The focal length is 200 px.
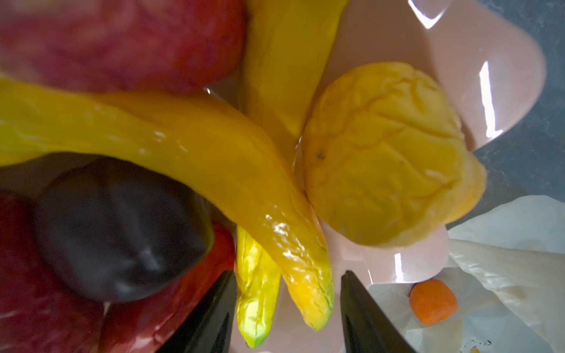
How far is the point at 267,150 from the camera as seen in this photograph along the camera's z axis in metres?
0.067

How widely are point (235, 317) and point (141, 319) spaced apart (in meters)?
0.065

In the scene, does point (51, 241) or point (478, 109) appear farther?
point (478, 109)

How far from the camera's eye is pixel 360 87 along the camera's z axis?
0.061 meters

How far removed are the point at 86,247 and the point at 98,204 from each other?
0.043 feet

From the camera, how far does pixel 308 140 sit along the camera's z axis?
75mm

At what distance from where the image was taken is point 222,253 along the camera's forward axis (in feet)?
0.377

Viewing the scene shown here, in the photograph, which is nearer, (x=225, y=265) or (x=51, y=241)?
(x=51, y=241)

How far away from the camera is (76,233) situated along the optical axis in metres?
0.062

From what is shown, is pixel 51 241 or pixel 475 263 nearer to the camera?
pixel 51 241

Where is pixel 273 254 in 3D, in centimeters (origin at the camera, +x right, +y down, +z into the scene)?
(-0.5, 3.1, 7.8)

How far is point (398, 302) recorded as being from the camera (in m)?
0.306

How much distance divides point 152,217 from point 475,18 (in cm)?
12.7

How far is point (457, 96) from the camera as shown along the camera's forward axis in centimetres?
8.1

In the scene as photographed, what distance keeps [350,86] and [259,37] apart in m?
0.031

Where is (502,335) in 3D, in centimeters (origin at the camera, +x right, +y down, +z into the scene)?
(32.4, 23.0, 29.4)

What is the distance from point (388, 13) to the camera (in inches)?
2.89
